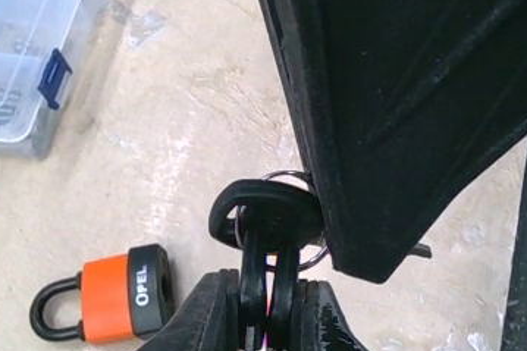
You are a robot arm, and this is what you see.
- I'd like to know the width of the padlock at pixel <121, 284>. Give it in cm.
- 4.1 centimetres
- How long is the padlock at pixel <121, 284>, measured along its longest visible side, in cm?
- 7.5 centimetres
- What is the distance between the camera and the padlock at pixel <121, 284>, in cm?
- 31.1 centimetres
